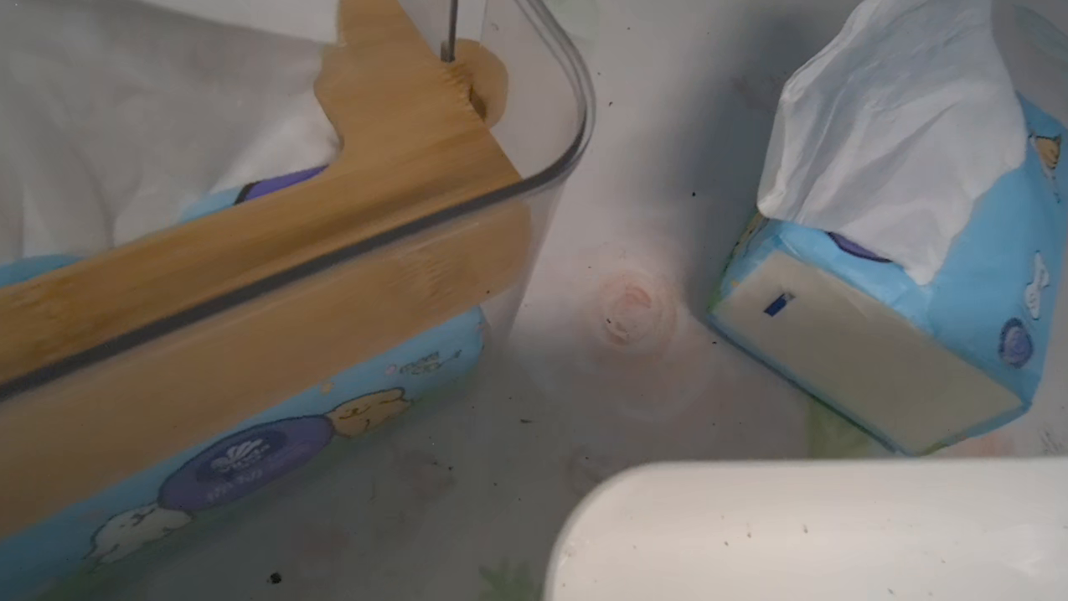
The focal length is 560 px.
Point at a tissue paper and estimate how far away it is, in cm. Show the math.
Pixel: (899, 124)
Edge pixels: (823, 49), (996, 180)
Size in the image = sqrt((996 - 823)^2 + (180 - 49)^2) = 217 px
True size: about 6.9 cm
Depth = focal length * true size / size in the image = 560 * 6.9 / 217 = 17.8 cm
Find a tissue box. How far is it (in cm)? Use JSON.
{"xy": [920, 361], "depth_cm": 18.6}
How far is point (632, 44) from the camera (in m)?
0.280
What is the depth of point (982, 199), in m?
0.178
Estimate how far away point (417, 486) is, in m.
0.180
